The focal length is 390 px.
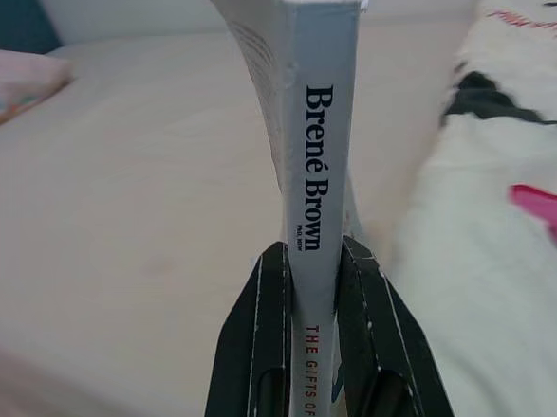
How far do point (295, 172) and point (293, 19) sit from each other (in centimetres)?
2.7

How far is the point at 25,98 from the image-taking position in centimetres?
87.5

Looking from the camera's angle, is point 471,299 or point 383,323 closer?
point 383,323

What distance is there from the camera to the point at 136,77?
0.845 metres

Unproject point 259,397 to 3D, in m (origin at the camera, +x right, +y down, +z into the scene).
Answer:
(-0.003, 0.031, 0.064)

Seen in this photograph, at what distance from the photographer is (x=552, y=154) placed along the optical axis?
13.22 inches

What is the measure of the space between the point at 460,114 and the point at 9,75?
925mm

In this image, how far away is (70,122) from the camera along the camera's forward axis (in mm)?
776

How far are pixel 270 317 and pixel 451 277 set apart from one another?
222 millimetres

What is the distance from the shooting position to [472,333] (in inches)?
9.12

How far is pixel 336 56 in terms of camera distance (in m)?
0.065

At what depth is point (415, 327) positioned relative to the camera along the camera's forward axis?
0.237ft

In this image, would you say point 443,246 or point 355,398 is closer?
point 355,398

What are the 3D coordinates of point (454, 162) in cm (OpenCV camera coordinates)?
(16.6, -4.3, 35.8)

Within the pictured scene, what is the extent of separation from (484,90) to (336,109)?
1.483 feet

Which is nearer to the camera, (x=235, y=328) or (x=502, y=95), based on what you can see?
(x=235, y=328)

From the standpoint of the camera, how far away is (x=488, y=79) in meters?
0.456

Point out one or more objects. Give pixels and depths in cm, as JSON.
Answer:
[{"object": "book", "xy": [309, 146], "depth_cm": 7.2}]
